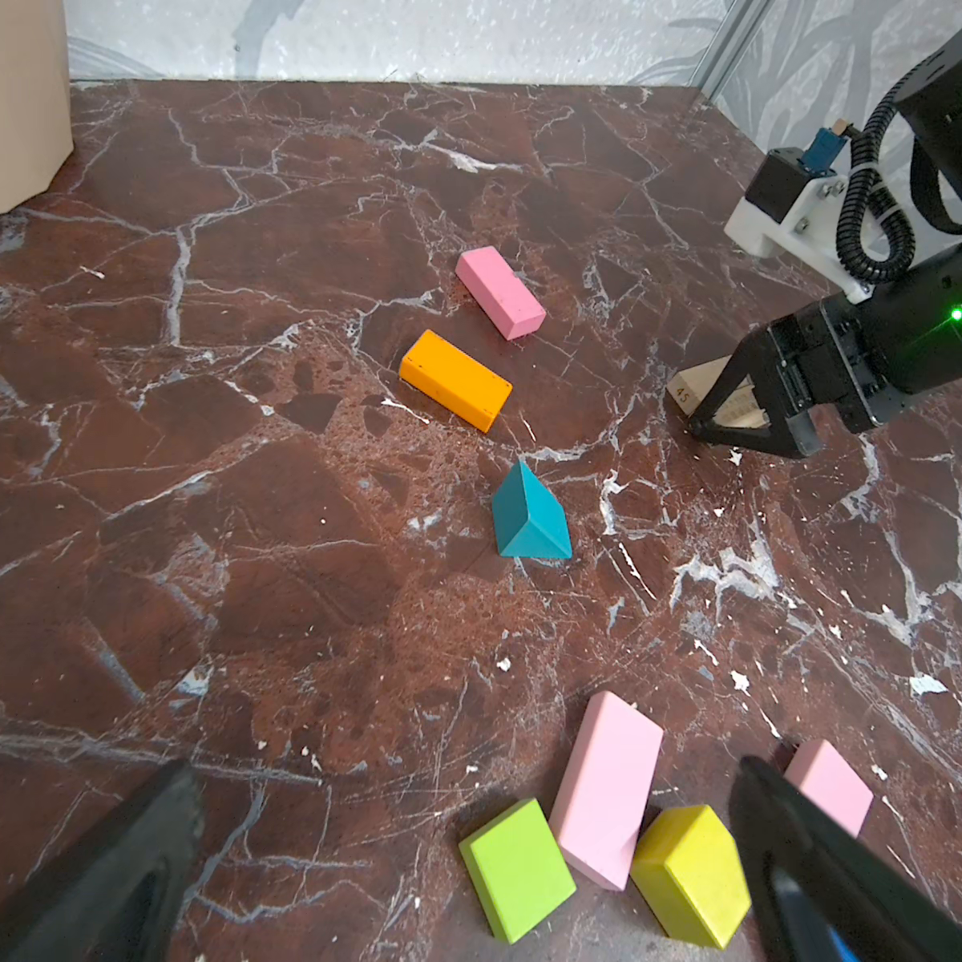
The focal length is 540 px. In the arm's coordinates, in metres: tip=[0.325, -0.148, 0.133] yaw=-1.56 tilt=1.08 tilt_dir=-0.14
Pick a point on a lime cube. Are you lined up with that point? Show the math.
Lime cube: at (517, 867)
Spot straight below the gripper: (362, 833)
Gap right in the image ≈ 0.054 m
Gap up in the image ≈ -0.010 m
Image right, in the arm's axes = (cos(yaw), sin(yaw)) = (cos(-1.56), sin(-1.56)) = (0.011, -1.000)
Image up, in the arm's axes = (-sin(yaw), cos(yaw)) = (1.000, 0.011)
Move = gap right · image right + gap up · image up = 0.054 · (0.011, -1.000) + (-0.010) · (1.000, 0.011) = (-0.009, -0.054) m
Goal = tip + move = (0.325, -0.148) + (-0.009, -0.054) = (0.316, -0.202) m
Distance to move = √((-0.009)² + (-0.054)²) = 0.055 m
Lined up (within 0.02 m)? 0.055 ≥ 0.02, so no
